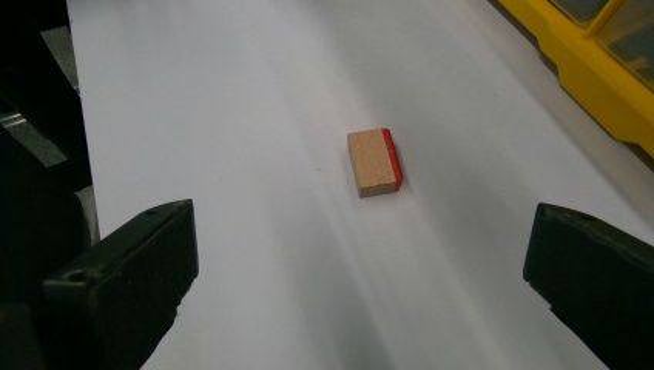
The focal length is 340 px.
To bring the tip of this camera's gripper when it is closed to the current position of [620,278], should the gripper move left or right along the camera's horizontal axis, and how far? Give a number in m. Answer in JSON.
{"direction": "right", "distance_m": 0.049}

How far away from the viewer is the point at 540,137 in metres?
0.205

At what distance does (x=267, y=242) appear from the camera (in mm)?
187

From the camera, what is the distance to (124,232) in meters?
0.070

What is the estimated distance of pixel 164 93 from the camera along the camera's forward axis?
0.768ft

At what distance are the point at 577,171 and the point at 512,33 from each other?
11.3 cm

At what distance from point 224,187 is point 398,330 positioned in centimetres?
12.6

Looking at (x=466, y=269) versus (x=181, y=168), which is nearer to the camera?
(x=466, y=269)

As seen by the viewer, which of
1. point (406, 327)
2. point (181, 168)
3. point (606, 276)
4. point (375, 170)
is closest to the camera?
point (606, 276)

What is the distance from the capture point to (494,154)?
0.663 feet

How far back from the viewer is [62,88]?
38.8cm

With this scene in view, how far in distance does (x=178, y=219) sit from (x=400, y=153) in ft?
0.502

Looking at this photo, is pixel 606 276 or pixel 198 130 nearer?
pixel 606 276

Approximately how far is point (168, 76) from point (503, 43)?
240 millimetres

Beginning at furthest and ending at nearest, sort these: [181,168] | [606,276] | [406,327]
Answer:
[181,168] > [406,327] > [606,276]

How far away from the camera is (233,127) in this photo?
0.220m

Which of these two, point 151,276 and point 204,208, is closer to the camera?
point 151,276

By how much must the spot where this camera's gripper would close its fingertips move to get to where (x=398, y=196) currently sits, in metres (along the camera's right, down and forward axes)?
(0.033, 0.000, 0.082)

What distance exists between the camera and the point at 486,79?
0.740 feet

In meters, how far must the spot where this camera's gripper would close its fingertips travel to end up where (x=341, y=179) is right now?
0.089

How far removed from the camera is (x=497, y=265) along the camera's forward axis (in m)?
0.176

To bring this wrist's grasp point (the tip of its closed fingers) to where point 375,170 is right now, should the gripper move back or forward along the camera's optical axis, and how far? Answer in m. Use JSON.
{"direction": "forward", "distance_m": 0.074}

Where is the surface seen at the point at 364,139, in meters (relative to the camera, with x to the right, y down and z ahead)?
(0.022, -0.026, 0.195)

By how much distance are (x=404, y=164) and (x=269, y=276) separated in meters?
0.102

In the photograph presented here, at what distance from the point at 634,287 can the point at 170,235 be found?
3.70 inches

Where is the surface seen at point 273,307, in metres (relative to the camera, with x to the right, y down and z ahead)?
(-0.027, 0.064, 0.173)

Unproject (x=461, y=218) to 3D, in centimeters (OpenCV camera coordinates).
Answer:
(7.6, 1.9, 18.7)
